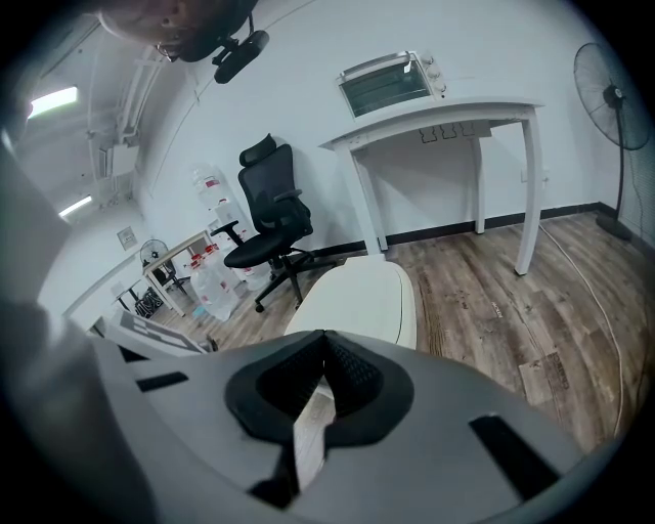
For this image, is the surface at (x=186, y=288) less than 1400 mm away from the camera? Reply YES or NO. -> NO
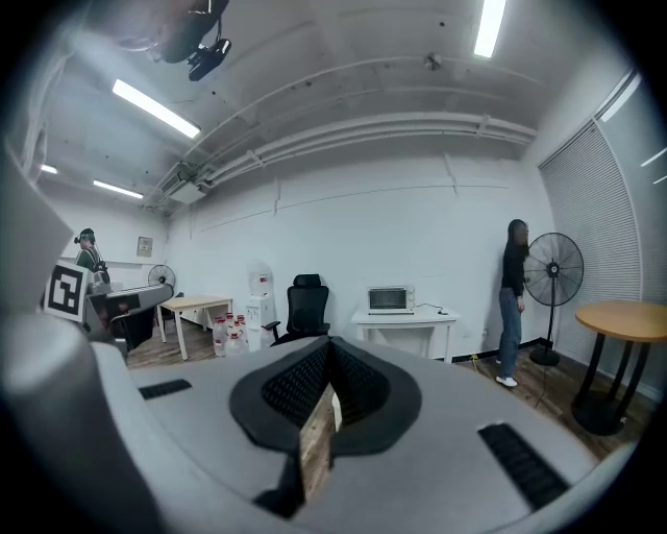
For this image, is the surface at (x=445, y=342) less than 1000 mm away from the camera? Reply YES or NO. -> NO
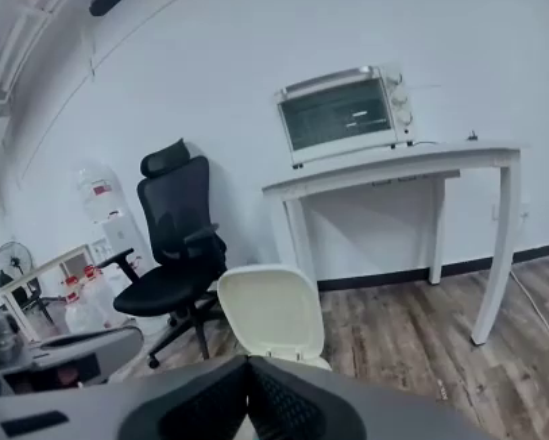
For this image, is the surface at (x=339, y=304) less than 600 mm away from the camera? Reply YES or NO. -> NO
